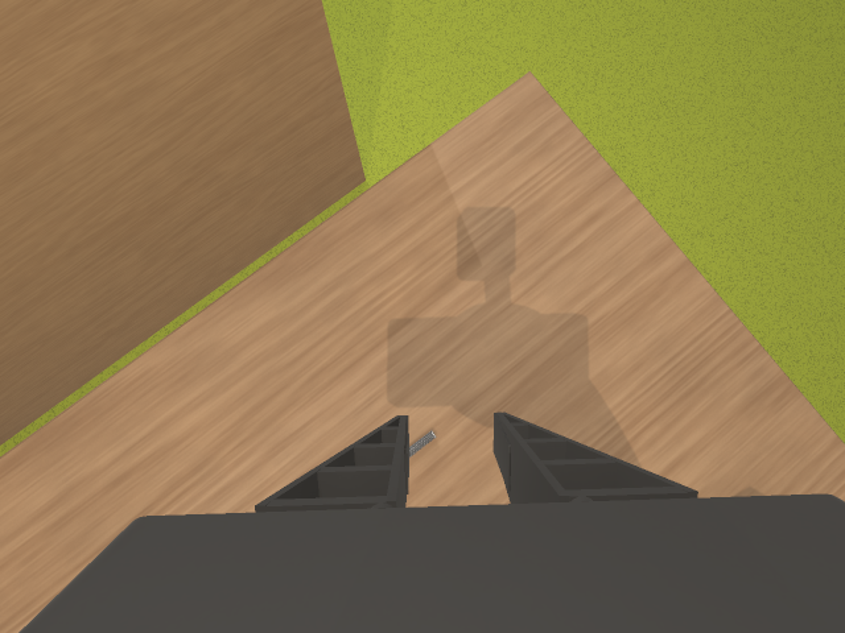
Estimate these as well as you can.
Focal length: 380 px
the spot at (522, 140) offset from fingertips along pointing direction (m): 0.169
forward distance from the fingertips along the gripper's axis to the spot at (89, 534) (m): 0.089
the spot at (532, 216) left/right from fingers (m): right: 0.069
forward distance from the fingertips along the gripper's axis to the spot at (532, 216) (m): 0.153
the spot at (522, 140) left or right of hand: right
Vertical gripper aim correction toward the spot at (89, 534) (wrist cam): down
